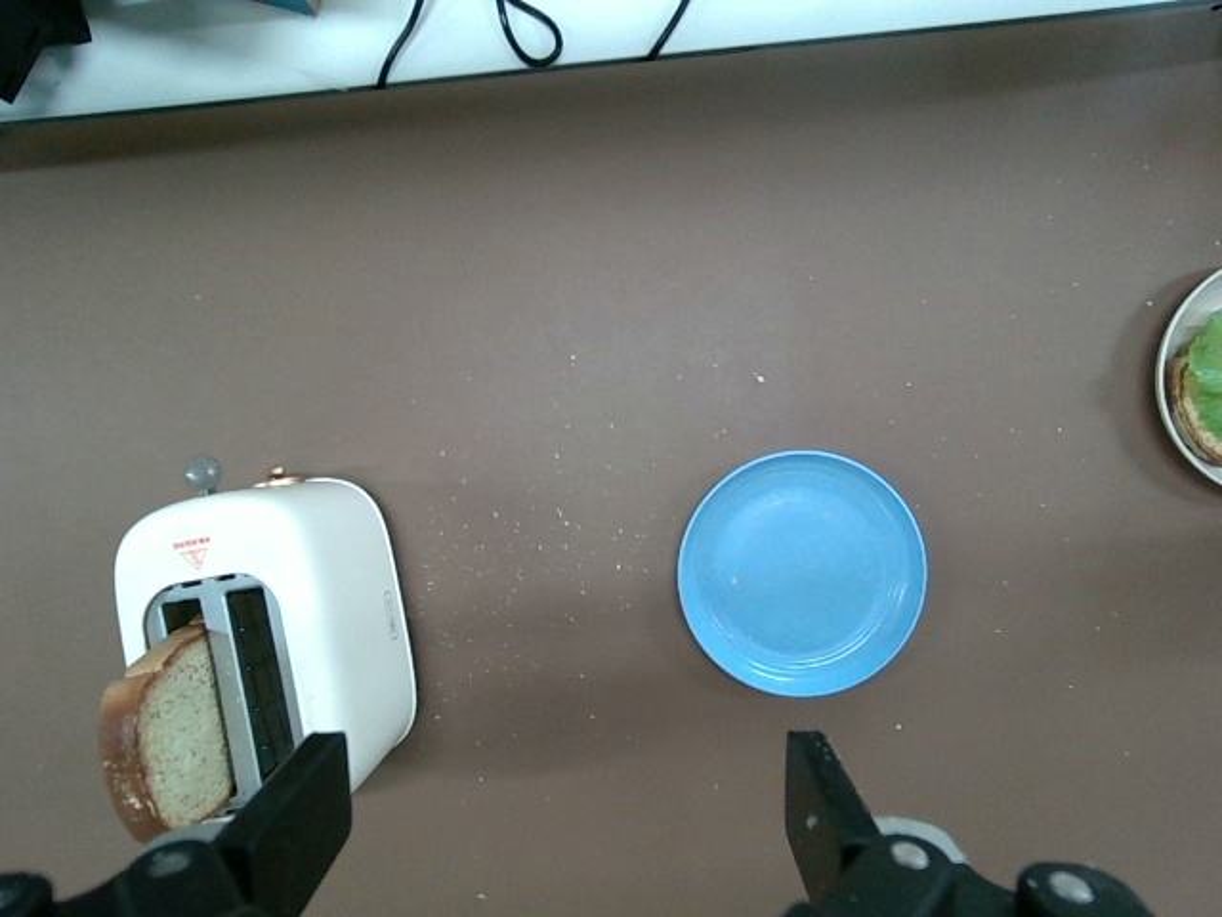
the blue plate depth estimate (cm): 60.5
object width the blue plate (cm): 19.7
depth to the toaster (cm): 45.9
